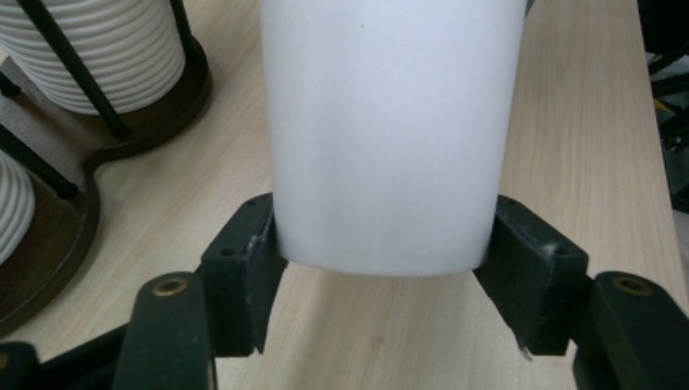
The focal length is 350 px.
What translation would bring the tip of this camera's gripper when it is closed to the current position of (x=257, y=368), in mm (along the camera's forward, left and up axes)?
(32, 46, -65)

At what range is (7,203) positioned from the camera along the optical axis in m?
0.14

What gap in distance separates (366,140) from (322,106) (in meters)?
0.01

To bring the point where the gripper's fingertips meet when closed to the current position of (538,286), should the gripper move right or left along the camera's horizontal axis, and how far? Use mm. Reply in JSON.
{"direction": "right", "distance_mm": 29}

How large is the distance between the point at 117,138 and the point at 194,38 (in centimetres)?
8.1

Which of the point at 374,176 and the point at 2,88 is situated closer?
the point at 374,176

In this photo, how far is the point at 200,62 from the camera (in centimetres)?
21.1

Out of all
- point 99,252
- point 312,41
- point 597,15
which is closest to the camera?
point 312,41

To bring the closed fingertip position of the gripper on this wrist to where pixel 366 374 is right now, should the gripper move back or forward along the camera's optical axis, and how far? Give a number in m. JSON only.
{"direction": "forward", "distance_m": 0.036}

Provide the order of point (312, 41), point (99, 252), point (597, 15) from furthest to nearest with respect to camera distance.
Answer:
1. point (597, 15)
2. point (99, 252)
3. point (312, 41)

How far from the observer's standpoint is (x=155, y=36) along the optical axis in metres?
0.17

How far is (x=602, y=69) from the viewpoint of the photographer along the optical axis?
275 mm

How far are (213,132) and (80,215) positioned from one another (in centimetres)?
7.6

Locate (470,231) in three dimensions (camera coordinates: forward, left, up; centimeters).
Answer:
(7.4, -2.6, -0.8)

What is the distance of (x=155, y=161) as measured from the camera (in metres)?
0.19

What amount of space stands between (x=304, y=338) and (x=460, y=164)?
117 millimetres

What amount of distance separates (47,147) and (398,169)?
7.51 inches

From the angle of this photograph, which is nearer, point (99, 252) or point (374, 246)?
point (374, 246)

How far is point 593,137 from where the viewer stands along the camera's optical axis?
0.773 feet

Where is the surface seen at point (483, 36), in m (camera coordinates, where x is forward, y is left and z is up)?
(0.061, -0.024, 0.028)

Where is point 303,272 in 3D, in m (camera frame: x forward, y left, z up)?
(0.168, 0.020, -0.037)

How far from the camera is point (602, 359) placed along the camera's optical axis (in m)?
0.06

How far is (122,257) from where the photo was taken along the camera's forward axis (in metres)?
0.16

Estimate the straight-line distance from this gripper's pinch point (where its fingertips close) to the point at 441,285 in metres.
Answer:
0.08

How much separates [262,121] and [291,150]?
0.482 ft

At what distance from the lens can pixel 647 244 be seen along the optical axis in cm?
19.7

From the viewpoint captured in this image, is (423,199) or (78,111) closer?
(423,199)
